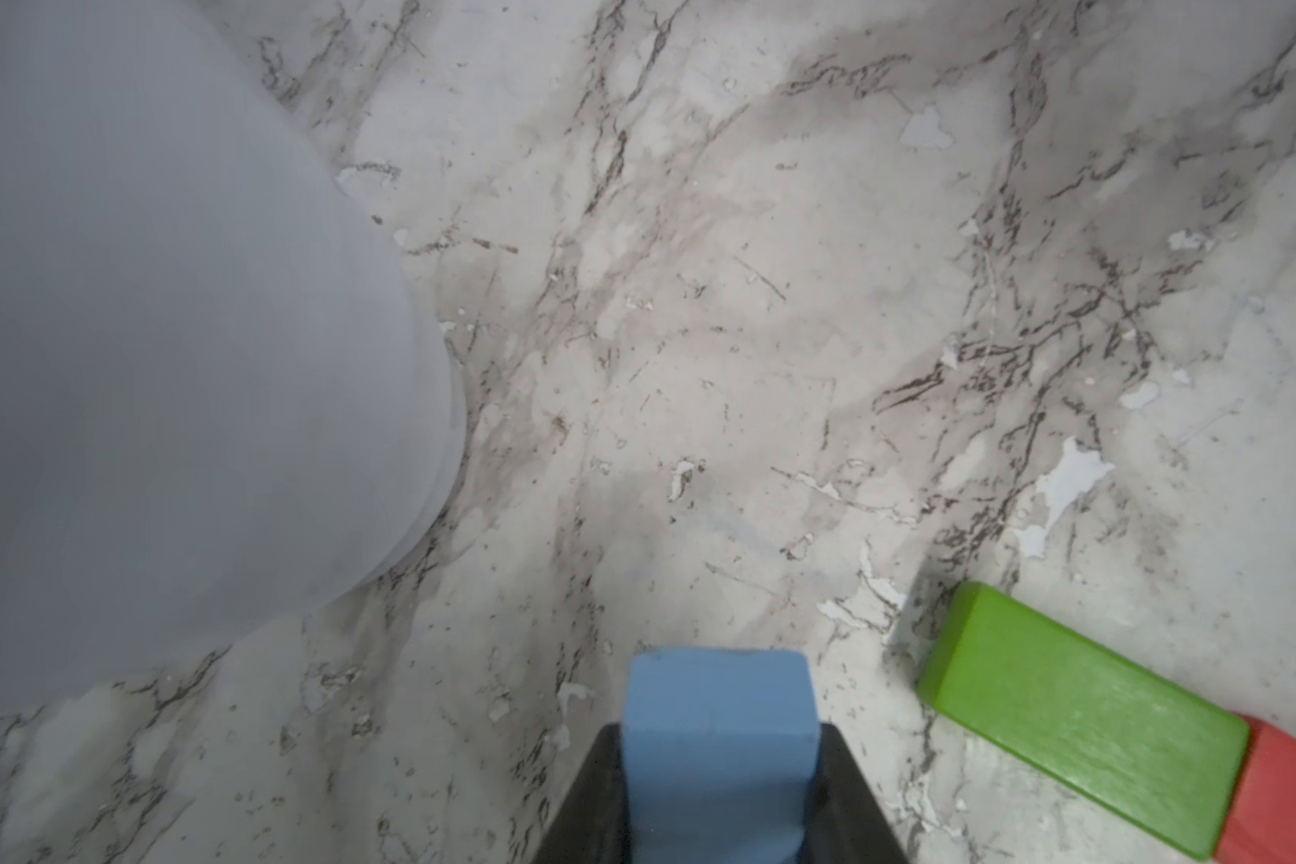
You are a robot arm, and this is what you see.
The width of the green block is 3 centimeters.
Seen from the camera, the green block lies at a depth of 12 centimeters.
